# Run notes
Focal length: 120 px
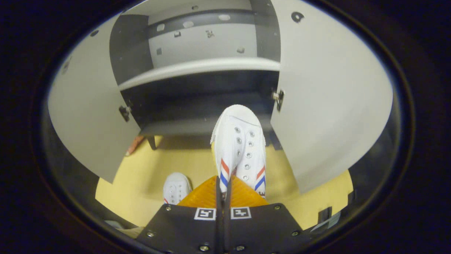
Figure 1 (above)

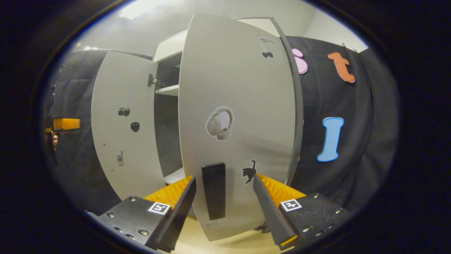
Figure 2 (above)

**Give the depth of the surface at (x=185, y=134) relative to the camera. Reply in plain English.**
0.141m, roughly.

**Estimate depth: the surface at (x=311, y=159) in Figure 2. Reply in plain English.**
About 0.552m.

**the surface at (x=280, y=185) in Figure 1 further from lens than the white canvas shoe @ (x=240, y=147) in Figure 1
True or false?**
True

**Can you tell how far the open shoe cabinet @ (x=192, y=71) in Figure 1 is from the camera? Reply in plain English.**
I'd say 0.241m.

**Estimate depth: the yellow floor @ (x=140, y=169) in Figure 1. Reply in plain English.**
Approximately 0.342m.

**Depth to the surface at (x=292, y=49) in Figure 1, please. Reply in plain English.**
Looks like 0.163m.

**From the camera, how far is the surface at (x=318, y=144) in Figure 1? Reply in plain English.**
It's roughly 0.150m from the lens.

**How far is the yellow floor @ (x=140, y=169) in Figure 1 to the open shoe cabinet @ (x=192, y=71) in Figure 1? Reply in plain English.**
Close to 0.426m.

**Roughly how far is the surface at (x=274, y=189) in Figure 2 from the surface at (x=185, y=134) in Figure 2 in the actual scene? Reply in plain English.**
It comes to 0.126m.

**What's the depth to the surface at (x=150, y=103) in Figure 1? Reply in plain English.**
The depth is 0.430m.

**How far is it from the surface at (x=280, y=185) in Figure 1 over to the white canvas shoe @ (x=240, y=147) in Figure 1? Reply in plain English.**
approx 0.286m

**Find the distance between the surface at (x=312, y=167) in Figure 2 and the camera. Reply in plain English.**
I'd say 0.554m.

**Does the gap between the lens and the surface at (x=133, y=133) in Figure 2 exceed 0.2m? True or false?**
True

